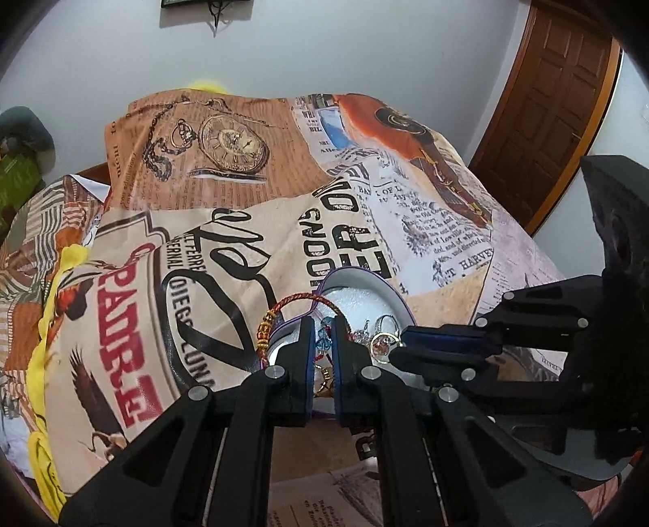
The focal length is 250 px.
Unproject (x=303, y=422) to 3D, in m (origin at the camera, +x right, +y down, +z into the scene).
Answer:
(-0.007, 0.052, 0.068)

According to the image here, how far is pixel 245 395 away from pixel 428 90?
1.805 meters

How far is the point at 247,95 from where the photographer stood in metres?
0.980

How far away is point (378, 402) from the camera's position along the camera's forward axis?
0.068 m

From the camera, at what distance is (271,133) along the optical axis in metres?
0.439

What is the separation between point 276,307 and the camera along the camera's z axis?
132mm

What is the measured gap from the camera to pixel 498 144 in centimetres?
147.6

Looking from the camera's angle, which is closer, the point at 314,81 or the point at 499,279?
the point at 499,279

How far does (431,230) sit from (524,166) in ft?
6.079

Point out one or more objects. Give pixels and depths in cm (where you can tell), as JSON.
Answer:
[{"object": "bedspread", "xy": [243, 211], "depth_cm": 28.2}, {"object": "yellow cloth", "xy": [41, 348]}, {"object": "red-gold bangle", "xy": [284, 312]}, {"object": "wooden door", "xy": [556, 89]}]

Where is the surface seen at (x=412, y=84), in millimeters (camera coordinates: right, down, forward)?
(542, -1103, 1192)

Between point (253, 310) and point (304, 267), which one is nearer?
point (253, 310)

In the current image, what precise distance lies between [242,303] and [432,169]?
18.17 inches

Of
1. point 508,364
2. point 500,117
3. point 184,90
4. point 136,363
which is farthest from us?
point 500,117

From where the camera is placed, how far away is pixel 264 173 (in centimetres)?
38.1

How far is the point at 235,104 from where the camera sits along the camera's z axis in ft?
1.421

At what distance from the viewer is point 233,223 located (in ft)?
0.834

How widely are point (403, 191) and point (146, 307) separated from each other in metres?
0.294
